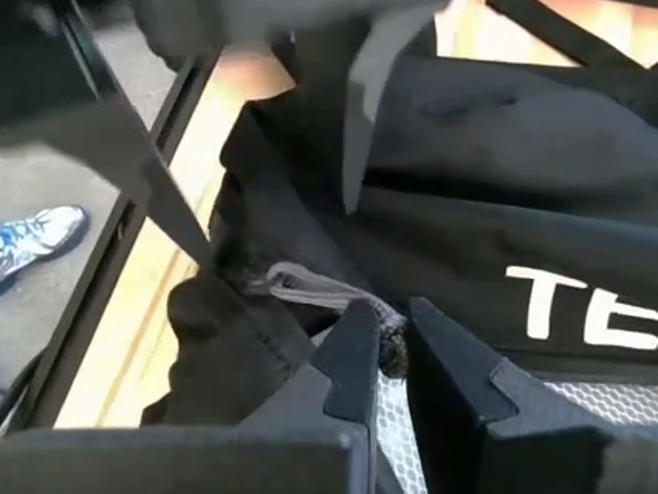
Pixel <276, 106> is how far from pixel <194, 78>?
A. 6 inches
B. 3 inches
A
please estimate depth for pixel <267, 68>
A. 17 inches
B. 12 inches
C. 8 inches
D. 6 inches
B
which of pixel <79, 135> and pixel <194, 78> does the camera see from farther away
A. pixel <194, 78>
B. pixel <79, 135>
A
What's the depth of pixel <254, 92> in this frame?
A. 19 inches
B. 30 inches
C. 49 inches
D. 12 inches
D
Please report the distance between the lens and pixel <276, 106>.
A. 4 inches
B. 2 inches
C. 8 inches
C
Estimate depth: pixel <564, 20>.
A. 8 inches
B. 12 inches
B
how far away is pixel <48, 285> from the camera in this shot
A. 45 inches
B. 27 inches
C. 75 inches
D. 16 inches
A
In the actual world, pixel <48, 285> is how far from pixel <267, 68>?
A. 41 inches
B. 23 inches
A
